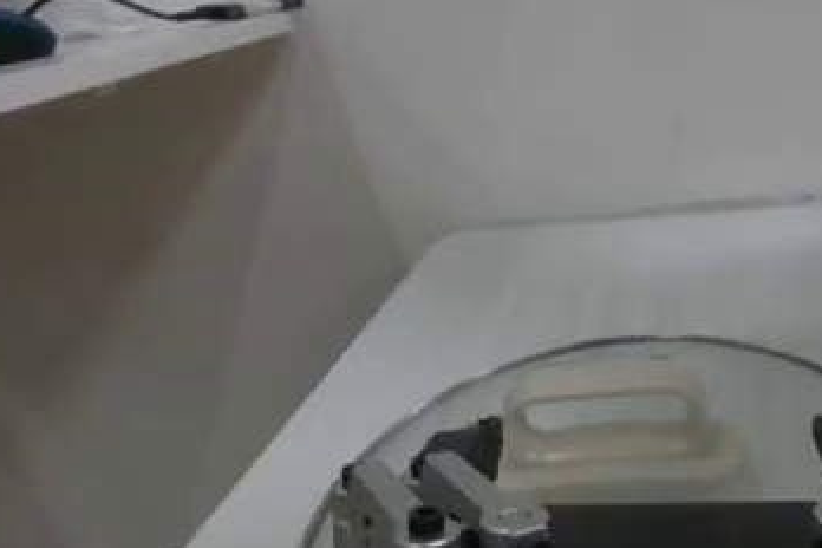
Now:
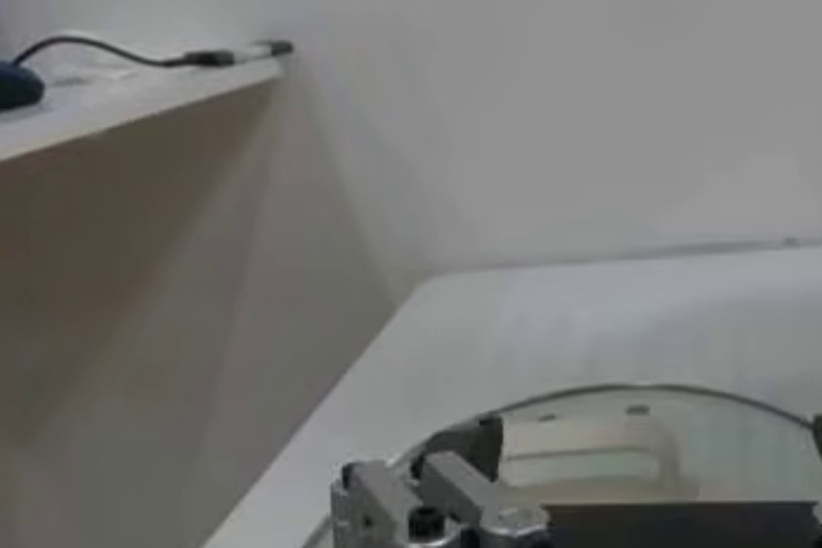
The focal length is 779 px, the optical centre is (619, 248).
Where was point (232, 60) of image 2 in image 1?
[244, 14]
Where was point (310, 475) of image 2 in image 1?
[333, 425]
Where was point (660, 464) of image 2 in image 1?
[686, 408]
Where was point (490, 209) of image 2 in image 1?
[504, 165]
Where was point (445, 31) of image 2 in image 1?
out of view
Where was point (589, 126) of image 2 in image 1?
[604, 80]
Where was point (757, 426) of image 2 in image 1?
[778, 374]
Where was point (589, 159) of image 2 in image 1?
[604, 114]
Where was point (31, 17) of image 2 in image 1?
out of view
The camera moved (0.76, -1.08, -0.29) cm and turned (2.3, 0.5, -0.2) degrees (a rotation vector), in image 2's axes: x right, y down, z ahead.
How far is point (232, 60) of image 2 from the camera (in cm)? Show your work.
Same point in image 1: (244, 14)
Lens distortion: small
Without the rotation = (244, 14) rotated by (-2.3, -0.5, 0.2) degrees = (241, 45)
Parallax in y = 45 − 60 = -15 px
Pixels from centre = 45 − 248 = -203 px
Depth = (focal length × move down − pixels from centre × move ahead) / parallax = (779 × (-1.08) − (-203) × (-0.29)) / (-15) = (-841.32 − 58.87) / (-15) = -900.19 / (-15) = 60.0 cm
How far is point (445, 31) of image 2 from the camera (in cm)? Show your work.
Same point in image 1: out of view, so can't triangulate
Estimated depth ≈ 64.3 cm
